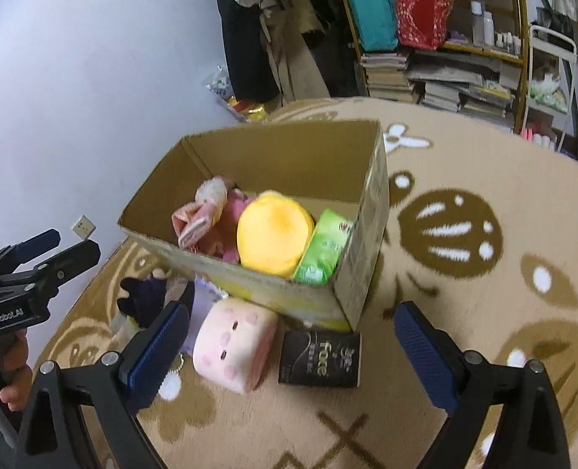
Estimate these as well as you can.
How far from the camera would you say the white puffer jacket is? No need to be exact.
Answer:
I can't find the white puffer jacket in this picture.
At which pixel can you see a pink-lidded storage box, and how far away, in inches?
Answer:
I'd need a view that shows the pink-lidded storage box, and this one doesn't.
Going by depth from the camera, is the spot at pixel column 302, row 86 the nearer one relative to the black packet?
Answer:
no
From the camera's point of view, is the pink plush at column 234, row 345 more than 9.3 inches away?
Answer:
no
